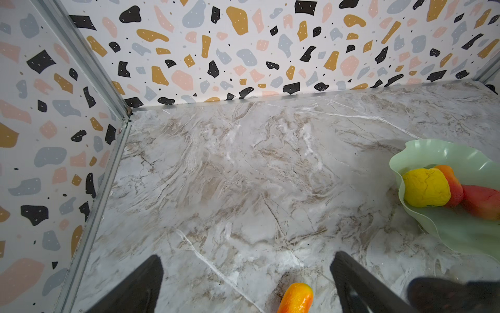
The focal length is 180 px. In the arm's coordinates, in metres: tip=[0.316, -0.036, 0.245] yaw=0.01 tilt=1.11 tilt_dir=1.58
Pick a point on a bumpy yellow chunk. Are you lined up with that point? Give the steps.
Bumpy yellow chunk: pixel (426, 183)
Where the gripper would land if lowered vertically: (247, 291)
Error right in the picture ≈ 0.331 m
Error up in the picture ≈ 0.147 m
Picture right, in the arm's axes = (cos(yaw), sin(yaw)) = (cos(0.01), sin(0.01)) = (1.000, 0.010)
Picture up, in the arm's axes = (-sin(yaw), cos(yaw)) = (-0.010, 1.000)
Move = error right * picture right + error up * picture up = 0.331 * (1.000, 0.010) + 0.147 * (-0.010, 1.000) = (0.330, 0.150) m
Goal = tip + move = (0.316, -0.036) + (0.330, 0.150) = (0.646, 0.114) m
Length of the move = sqrt(0.330^2 + 0.150^2) = 0.362 m
Lined up (within 0.02 m)? 0.362 >= 0.02, so no
